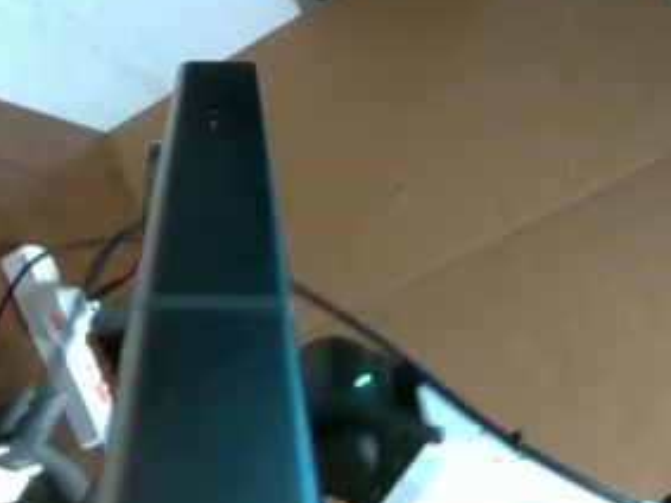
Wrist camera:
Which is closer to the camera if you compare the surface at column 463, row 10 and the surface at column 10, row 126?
the surface at column 10, row 126
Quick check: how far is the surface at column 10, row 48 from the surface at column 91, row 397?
0.382 meters
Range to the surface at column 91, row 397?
0.732 meters
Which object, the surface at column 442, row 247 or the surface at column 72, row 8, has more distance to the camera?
the surface at column 442, row 247
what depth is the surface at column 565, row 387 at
1.059 meters
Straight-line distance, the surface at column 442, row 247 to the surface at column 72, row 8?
0.580 meters
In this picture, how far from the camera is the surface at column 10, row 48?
0.783 meters
